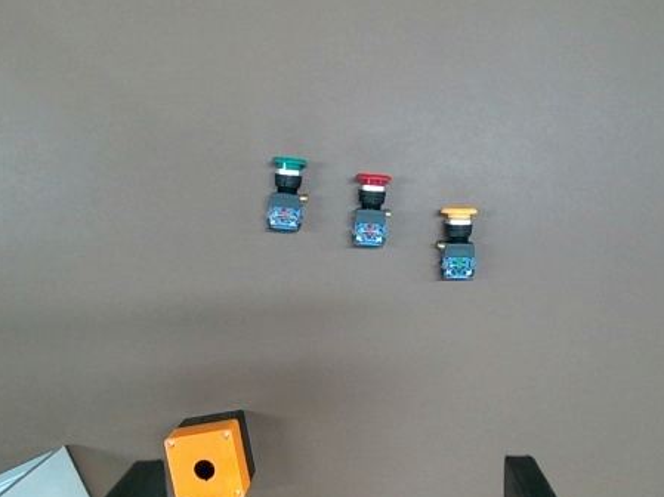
Q1. Estimate the camera's range to the point at (x=15, y=39).
A1. 64.9 centimetres.

Q2. How far are the point at (x=39, y=139) and the point at (x=405, y=389) from each other?
A2. 49.5 centimetres.

Q3. At what distance from the camera does the point at (x=39, y=139) appear?
A3. 65.5 centimetres.

Q4. the depth at the point at (x=405, y=389)?
A4. 64.7 centimetres.

Q5. The point at (x=178, y=326) — depth?
A5. 65.9 centimetres.

